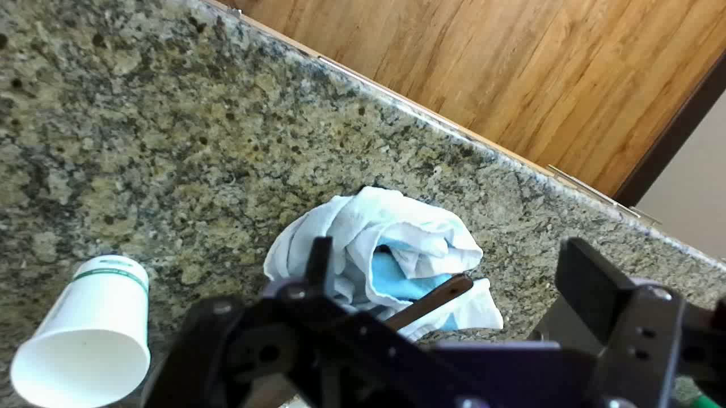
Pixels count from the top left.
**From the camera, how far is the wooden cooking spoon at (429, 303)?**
0.41 m.

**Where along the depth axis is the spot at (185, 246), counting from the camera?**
0.41 m.

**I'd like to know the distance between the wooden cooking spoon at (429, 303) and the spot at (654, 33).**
1.80 m.

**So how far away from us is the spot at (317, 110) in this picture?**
0.38 m.

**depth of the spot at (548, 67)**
1.56 m.

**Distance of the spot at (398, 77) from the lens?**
1.40 m.

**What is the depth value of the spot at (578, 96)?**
1.68 m.

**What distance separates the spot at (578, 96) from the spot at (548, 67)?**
0.22 m.

